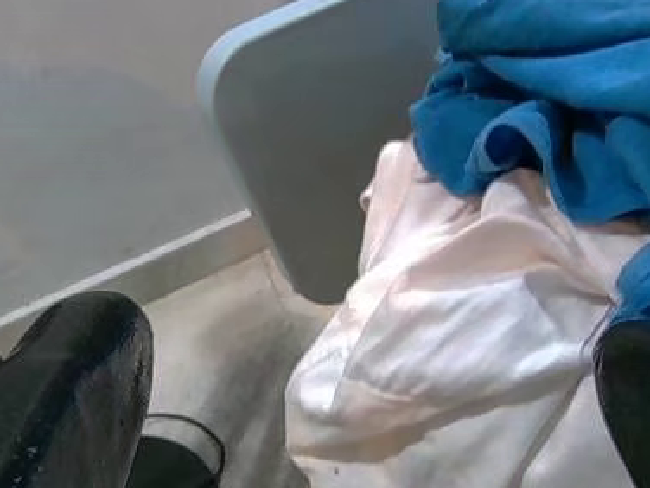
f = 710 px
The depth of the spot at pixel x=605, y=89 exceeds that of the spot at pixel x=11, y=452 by 14.4 centimetres.
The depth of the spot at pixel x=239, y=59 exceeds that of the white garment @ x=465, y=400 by 16.9 centimetres.
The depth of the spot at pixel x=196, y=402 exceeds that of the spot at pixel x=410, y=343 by 78.7 centimetres.
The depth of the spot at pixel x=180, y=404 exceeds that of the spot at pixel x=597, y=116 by 79.2 centimetres.
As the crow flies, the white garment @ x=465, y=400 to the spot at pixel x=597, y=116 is 9.6 centimetres.
